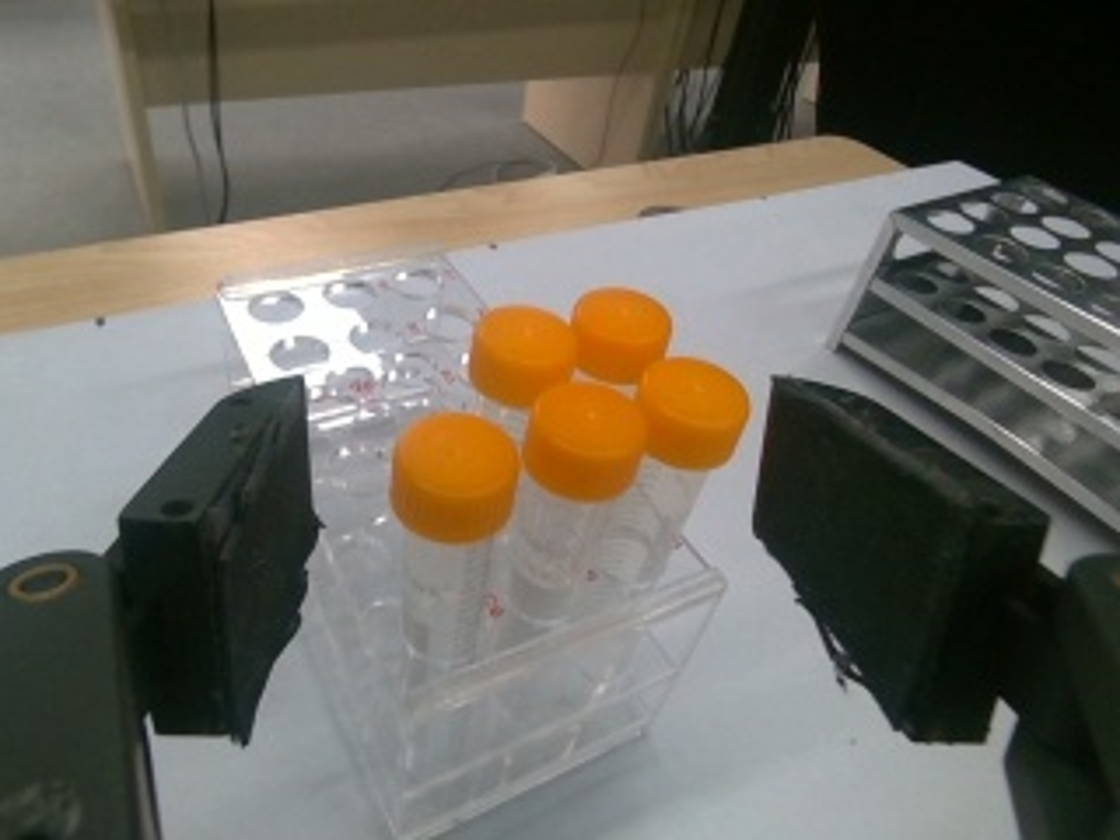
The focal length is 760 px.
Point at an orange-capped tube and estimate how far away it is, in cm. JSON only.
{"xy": [621, 320], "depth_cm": 15.5}
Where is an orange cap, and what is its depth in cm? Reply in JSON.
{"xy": [456, 463], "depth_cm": 12.3}
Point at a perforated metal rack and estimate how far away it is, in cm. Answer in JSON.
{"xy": [1013, 341], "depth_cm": 31.0}
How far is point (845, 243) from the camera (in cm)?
44.8
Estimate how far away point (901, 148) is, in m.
1.260
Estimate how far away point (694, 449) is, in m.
0.138
